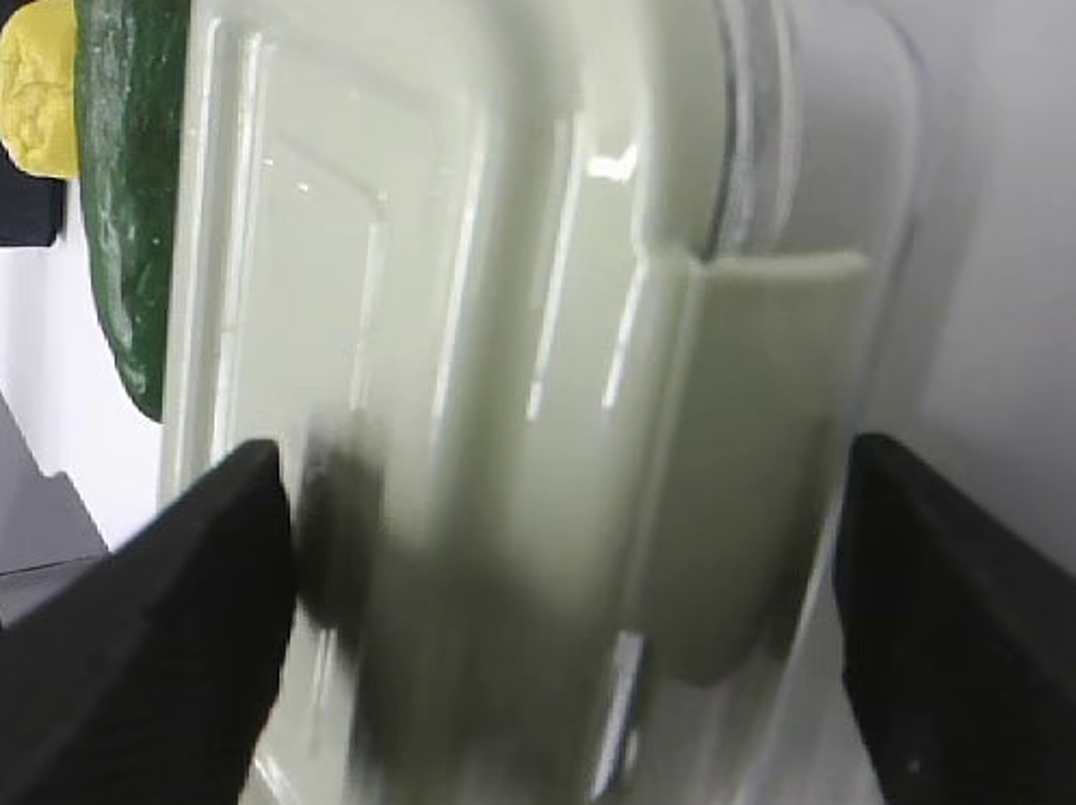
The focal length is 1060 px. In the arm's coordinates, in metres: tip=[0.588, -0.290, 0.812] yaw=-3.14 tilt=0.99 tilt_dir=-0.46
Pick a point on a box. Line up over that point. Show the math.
Box: pixel (503, 308)
Where the gripper would land: (561, 511)
Error right in the image: about 0.021 m, ignoring height (the point only appears left of the landing spot because of the viewpoint)
Error up in the image: about 0.025 m
Image right, in the arm's axes = (cos(yaw), sin(yaw)) = (cos(-3.14), sin(-3.14)) = (-1.000, -0.002)
Image up, in the arm's axes = (-sin(yaw), cos(yaw)) = (0.002, -1.000)
Move = error right * image right + error up * image up = 0.021 * (-1.000, -0.002) + 0.025 * (0.002, -1.000) = (-0.021, -0.025) m
New position = tip + move = (0.588, -0.290) + (-0.021, -0.025) = (0.567, -0.315) m
Length of the move = sqrt((-0.021)^2 + (-0.025)^2) = 0.033 m
Lined up already (within 0.02 m)? 0.033 >= 0.02, so no
